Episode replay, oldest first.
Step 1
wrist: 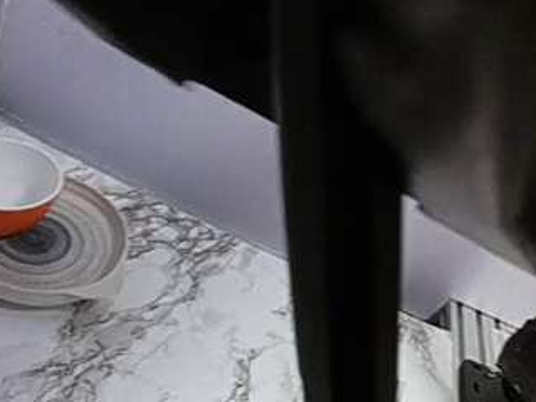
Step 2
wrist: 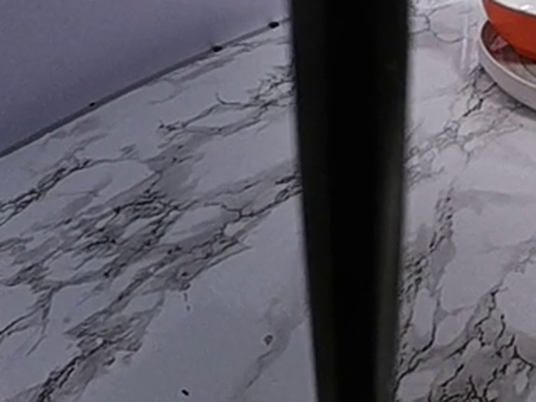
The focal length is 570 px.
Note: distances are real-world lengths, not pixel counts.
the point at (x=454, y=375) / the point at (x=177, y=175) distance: 22.9 cm.
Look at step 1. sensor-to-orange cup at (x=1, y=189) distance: 52.8 cm.
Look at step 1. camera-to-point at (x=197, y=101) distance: 67.9 cm.
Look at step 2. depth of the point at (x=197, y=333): 29.4 cm.
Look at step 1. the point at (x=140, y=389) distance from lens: 43.7 cm.
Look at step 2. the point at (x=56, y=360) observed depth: 29.1 cm.
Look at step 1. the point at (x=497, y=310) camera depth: 70.9 cm.
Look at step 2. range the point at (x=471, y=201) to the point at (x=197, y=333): 18.3 cm.
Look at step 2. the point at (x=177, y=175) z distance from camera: 39.2 cm.
